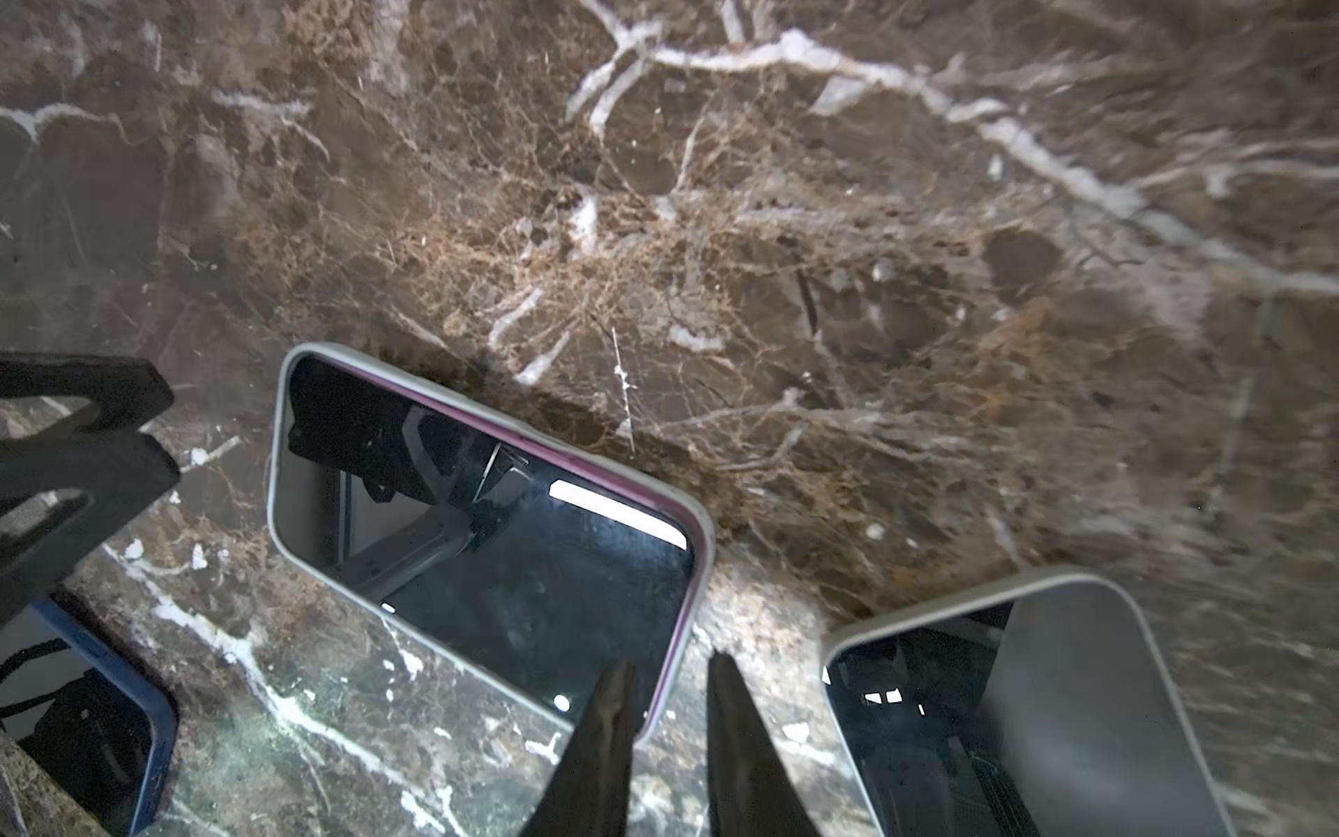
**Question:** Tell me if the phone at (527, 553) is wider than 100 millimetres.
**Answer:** no

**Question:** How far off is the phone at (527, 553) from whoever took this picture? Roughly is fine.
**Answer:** 138 millimetres

